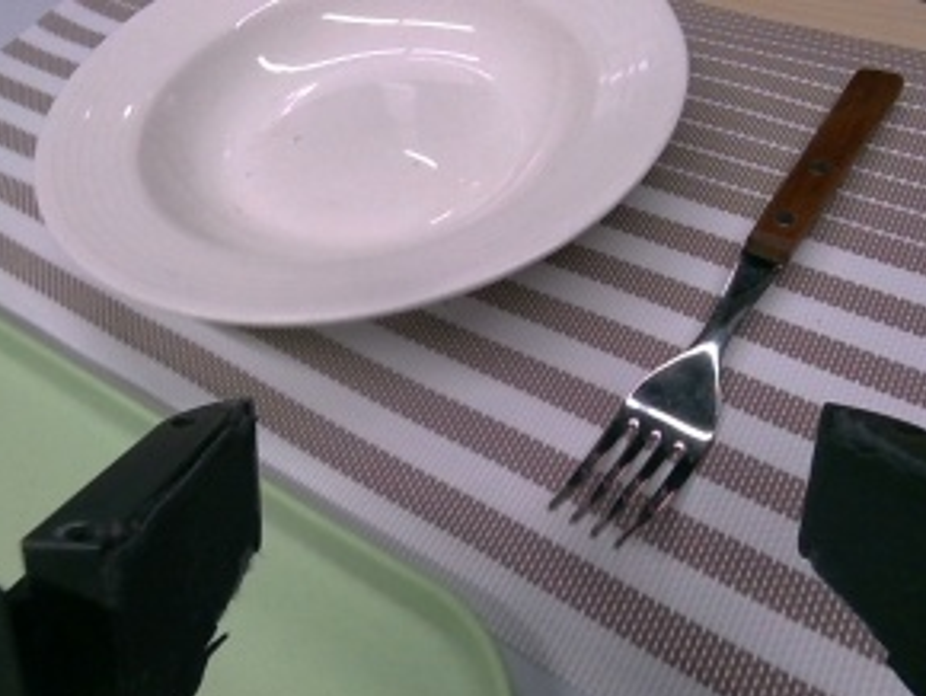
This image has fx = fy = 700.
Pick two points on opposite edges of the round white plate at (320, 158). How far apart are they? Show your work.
Real span ≈ 19.0 cm
Edge pixels: (36, 162), (652, 162)
Span in pixels = 652 - 36 = 616 px
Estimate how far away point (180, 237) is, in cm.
20.7
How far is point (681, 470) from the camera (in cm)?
17.3
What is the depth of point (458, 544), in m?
0.171
